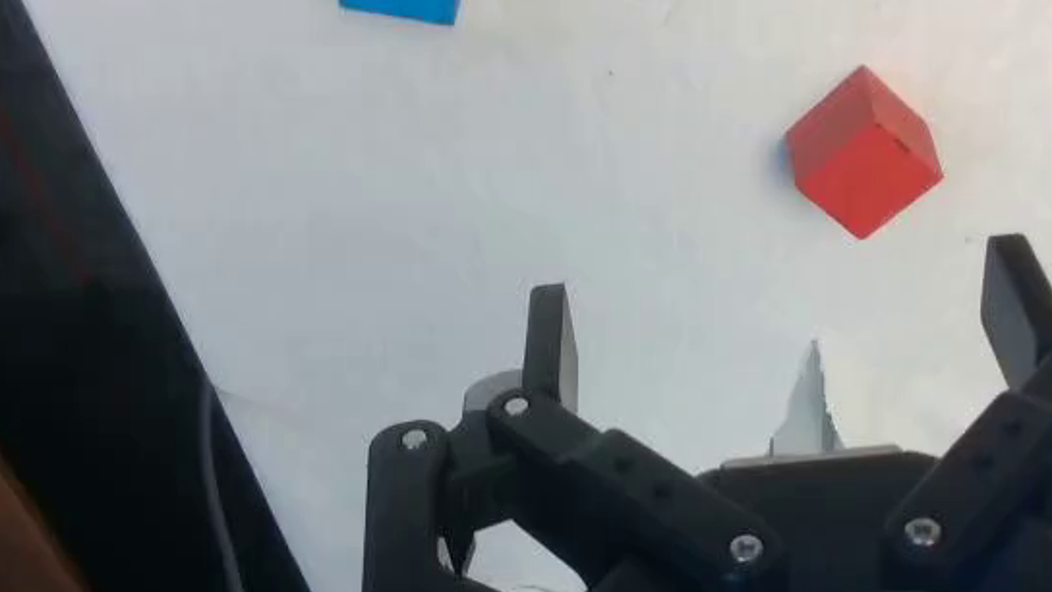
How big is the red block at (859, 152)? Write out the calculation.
Physical size ≈ 6.6 cm
Edges: (818, 105), (906, 206)
Size in pixels = √((906 − 818)² + (206 − 105)²) = 134 px
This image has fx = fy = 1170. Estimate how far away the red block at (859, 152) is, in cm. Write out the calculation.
Distance = focal length × physical size / size in pixels = 1170 × 6.6 / 134 = 57.6 cm
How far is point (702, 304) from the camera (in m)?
0.671
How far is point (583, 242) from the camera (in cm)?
64.2
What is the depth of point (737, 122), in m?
0.587
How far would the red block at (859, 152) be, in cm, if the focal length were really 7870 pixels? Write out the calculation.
Distance = focal length × physical size / size in pixels = 7870 × 6.6 / 134 = 387.6 cm
